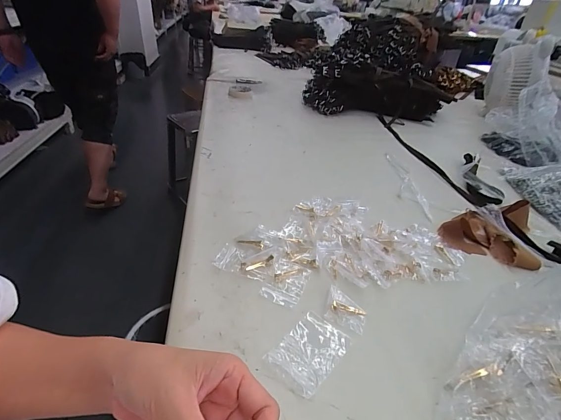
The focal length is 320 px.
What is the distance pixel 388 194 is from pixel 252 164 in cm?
30.5

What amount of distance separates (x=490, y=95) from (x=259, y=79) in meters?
0.865

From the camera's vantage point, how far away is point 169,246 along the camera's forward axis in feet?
5.924

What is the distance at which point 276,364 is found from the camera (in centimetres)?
32.4

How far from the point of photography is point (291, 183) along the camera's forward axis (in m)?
0.666

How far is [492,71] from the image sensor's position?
3.693ft

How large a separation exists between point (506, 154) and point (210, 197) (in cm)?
81.2

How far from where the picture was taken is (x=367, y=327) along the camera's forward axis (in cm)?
37.9

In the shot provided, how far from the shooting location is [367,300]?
1.340 ft

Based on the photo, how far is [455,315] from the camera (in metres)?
0.408

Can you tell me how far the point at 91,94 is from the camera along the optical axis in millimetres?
1613

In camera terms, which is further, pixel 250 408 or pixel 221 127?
pixel 221 127

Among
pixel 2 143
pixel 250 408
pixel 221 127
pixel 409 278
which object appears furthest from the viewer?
pixel 2 143

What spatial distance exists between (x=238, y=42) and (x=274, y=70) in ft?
2.270

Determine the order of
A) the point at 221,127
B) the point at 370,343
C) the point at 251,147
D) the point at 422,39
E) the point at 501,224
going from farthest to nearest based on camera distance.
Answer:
1. the point at 422,39
2. the point at 221,127
3. the point at 251,147
4. the point at 501,224
5. the point at 370,343

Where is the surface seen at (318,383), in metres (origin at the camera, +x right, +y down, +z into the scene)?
(0.038, 0.172, 0.314)

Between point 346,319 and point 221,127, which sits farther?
point 221,127

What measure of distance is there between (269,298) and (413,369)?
178 millimetres

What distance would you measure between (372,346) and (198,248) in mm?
266

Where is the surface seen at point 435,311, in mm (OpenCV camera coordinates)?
(200, 131, 411)

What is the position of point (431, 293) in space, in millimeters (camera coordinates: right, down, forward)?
(208, 115, 437)

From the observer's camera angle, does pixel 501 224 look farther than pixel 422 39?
No

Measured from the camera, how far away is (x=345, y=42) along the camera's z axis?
4.289 ft
